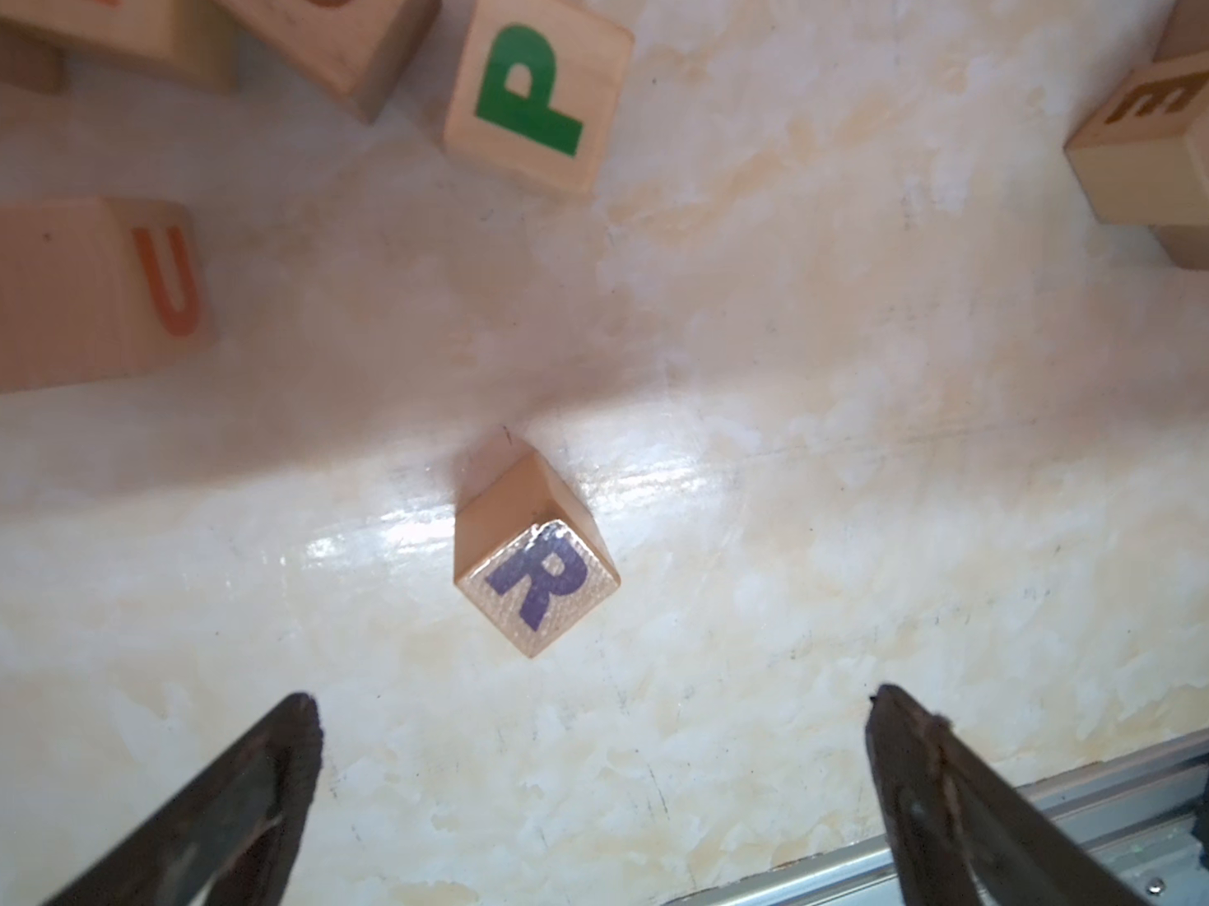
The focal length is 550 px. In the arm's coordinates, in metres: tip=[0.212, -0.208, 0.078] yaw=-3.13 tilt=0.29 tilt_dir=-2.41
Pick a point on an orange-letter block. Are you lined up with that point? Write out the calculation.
Orange-letter block: at (65, 283)
Going straight down, the gripper lands at: (549, 589)
Error right in the picture ≈ -0.081 m
Error up in the picture ≈ 0.068 m
Picture right, in the arm's axes = (cos(yaw), sin(yaw)) = (cos(-3.13), sin(-3.13)) = (-1.000, -0.012)
Picture up, in the arm's axes = (-sin(yaw), cos(yaw)) = (0.012, -1.000)
Move = error right * picture right + error up * picture up = -0.081 * (-1.000, -0.012) + 0.068 * (0.012, -1.000) = (0.082, -0.067) m
New position = tip + move = (0.212, -0.208) + (0.082, -0.067) = (0.294, -0.275) m
Length of the move = sqrt(0.082^2 + (-0.067)^2) = 0.106 m
Lined up (within 0.02 m)? 0.106 >= 0.02, so no
